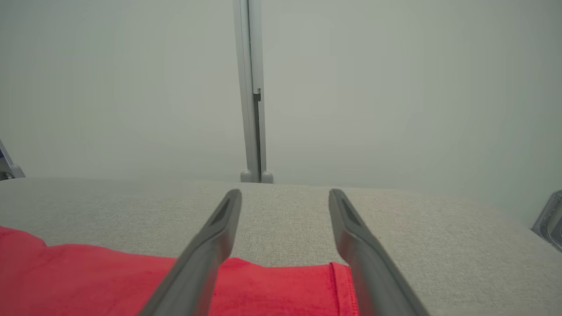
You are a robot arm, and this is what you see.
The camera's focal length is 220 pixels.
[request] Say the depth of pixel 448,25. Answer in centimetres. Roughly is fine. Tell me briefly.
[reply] 50 cm.
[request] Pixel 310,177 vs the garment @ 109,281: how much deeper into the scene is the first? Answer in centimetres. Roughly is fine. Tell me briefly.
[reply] Roughly 53 cm.
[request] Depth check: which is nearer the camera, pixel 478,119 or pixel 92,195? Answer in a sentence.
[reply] It looks like pixel 92,195 is nearer.
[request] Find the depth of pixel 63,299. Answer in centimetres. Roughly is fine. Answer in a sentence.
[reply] I'd estimate 17 cm.
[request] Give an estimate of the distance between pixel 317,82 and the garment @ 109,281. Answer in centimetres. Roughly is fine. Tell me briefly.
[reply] ~59 cm
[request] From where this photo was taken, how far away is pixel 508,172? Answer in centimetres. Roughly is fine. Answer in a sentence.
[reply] Pixel 508,172 sits about 63 cm away.
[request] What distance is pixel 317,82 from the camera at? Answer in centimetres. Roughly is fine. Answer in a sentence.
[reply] Pixel 317,82 sits about 59 cm away.
